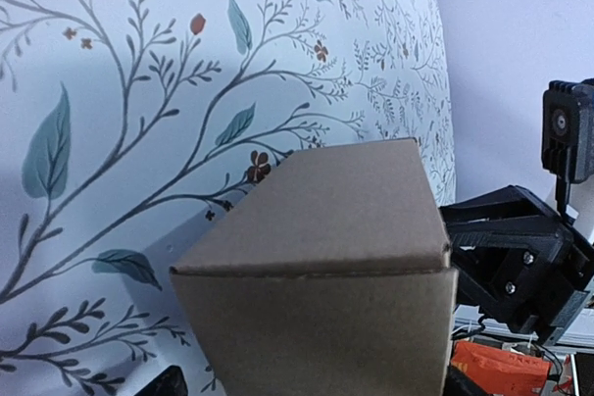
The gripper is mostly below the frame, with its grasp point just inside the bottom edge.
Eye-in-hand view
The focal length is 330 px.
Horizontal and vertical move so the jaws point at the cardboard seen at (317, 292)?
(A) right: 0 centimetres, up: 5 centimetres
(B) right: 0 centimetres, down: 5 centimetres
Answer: (A) right: 0 centimetres, up: 5 centimetres
